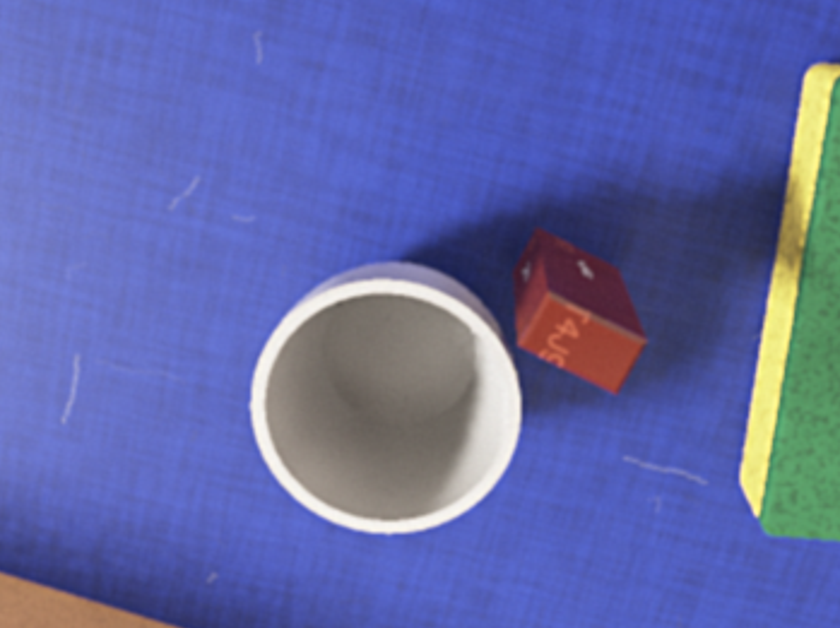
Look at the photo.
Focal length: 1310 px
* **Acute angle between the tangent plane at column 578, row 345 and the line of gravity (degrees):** 90
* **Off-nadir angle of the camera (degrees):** 15
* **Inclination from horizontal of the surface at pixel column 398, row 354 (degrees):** 0
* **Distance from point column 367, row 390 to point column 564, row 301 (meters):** 0.07
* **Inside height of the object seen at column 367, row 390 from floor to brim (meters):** 0.04
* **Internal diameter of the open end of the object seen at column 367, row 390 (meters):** 0.04
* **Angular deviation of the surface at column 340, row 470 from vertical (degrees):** 8
